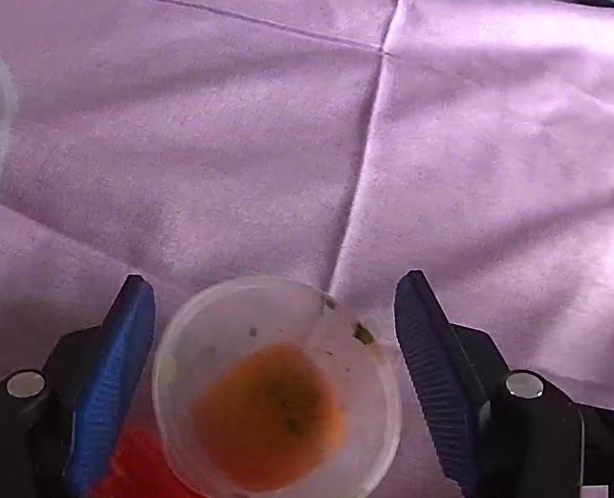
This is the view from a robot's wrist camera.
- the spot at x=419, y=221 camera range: 0.175 metres
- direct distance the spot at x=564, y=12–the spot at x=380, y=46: 0.158 metres
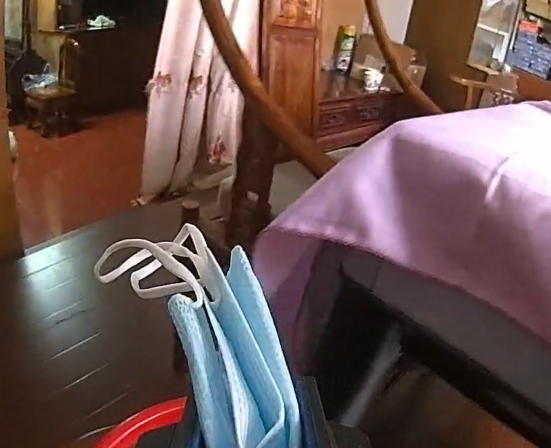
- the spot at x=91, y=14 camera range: 3.190 metres
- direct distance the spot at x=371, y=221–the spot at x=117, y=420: 0.841 metres
